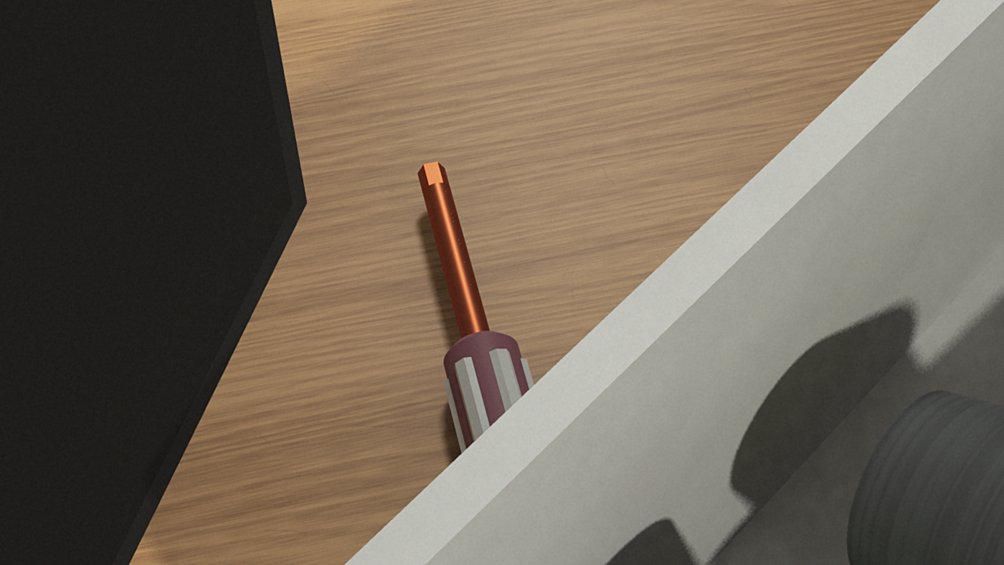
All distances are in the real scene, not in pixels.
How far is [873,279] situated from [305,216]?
0.211 m

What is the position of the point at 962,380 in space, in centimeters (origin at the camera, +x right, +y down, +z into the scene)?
(14.7, 3.1, 54.6)

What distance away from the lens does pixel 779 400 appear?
46.4 centimetres

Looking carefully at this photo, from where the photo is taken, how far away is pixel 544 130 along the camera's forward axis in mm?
613

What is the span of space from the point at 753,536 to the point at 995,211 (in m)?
0.128

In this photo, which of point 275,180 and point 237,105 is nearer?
point 237,105

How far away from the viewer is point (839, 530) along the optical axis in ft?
1.694

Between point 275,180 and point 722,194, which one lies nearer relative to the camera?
point 275,180

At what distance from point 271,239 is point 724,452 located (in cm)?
13.3

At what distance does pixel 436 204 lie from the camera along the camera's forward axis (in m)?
0.572

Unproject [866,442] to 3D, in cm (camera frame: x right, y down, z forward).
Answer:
(11.4, 5.0, 53.4)

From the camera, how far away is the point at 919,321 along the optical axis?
54.3cm

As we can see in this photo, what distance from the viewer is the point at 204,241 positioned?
0.412 meters

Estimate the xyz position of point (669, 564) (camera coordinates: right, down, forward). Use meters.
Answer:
(0.046, 0.078, 0.473)

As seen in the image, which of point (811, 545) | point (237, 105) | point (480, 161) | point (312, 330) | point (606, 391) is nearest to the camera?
point (606, 391)

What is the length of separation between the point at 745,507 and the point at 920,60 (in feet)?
0.522

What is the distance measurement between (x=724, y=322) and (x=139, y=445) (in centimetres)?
14.0

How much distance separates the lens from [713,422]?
426 millimetres

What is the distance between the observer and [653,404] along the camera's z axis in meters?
0.381

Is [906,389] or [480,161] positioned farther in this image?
[480,161]

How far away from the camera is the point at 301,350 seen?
0.561m

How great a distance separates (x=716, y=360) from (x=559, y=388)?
0.061 m

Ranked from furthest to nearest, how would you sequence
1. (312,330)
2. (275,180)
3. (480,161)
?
1. (480,161)
2. (312,330)
3. (275,180)
